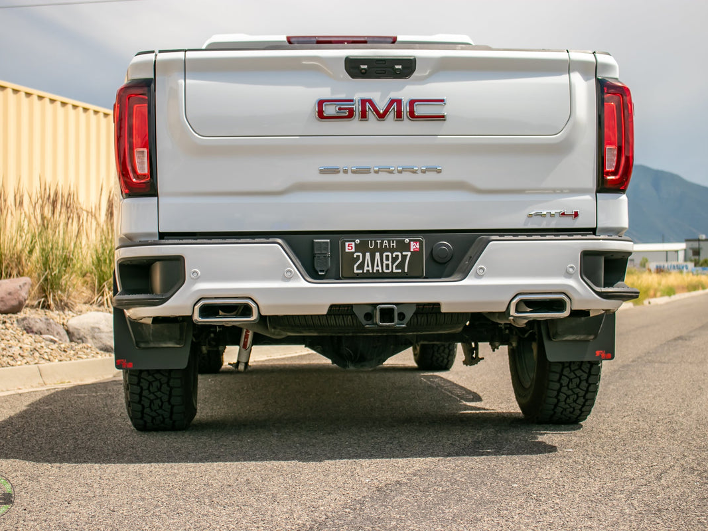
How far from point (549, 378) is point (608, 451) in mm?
600

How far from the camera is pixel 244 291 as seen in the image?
3733mm

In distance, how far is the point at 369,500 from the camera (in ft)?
10.5

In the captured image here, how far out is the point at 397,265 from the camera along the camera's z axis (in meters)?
3.86

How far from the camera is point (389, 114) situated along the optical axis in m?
3.87

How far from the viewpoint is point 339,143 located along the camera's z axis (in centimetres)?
385

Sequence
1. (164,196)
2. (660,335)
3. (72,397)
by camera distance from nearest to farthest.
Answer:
(164,196), (72,397), (660,335)

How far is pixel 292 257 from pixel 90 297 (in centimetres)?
685

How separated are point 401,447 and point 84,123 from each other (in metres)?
10.4

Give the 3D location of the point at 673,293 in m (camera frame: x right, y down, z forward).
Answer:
(15.55, 1.34, 38.67)

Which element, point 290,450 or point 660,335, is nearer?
point 290,450

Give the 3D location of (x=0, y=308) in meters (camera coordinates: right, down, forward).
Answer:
(-3.84, 0.47, 8.66)

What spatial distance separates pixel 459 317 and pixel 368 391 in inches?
104

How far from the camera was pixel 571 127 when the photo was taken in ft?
12.8

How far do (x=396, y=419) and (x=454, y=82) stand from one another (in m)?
2.32

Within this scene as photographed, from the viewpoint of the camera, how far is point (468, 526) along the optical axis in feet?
9.45

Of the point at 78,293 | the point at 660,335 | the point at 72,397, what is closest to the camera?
the point at 72,397

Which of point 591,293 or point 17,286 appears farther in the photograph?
point 17,286

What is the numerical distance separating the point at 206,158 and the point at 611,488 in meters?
2.36

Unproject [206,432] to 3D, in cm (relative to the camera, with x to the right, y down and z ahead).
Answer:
(-88, 99, 471)

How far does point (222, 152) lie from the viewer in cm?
381

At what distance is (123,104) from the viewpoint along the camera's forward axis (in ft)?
12.6

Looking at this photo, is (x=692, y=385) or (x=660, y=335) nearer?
(x=692, y=385)
